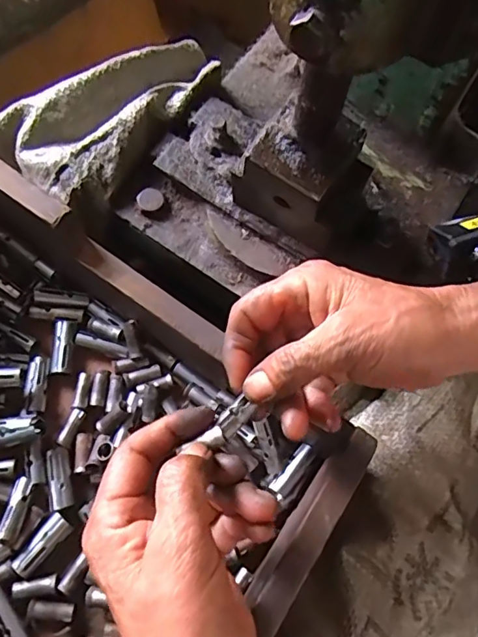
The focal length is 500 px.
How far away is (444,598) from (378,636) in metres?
0.050

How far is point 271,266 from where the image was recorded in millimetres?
343

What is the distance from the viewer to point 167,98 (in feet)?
1.220

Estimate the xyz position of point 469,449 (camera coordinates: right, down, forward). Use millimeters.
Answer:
(156, 88, 341)

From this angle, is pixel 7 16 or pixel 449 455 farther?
pixel 7 16

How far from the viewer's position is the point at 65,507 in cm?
30.4

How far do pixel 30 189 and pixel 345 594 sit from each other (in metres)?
0.315

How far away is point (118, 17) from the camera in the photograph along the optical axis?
59.9 cm

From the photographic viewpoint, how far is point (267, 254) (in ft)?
1.135

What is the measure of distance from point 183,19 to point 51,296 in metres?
0.484

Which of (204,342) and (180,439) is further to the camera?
(204,342)

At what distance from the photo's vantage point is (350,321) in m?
0.240

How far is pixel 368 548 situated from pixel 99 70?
382mm

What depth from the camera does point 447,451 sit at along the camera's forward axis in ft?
1.099

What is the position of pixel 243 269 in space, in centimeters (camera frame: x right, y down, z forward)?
(0.3, -3.4, 34.8)

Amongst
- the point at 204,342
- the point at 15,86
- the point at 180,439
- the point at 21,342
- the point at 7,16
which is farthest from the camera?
the point at 15,86

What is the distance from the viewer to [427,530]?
0.327 meters

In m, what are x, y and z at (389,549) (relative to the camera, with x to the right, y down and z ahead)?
(0.096, 0.147, 0.321)

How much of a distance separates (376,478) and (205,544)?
6.66 inches

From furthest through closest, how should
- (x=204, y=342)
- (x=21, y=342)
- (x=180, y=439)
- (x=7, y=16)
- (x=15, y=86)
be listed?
1. (x=15, y=86)
2. (x=7, y=16)
3. (x=21, y=342)
4. (x=204, y=342)
5. (x=180, y=439)

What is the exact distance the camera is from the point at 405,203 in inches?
14.88

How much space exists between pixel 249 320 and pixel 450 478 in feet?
0.586

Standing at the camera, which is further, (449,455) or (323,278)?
(449,455)
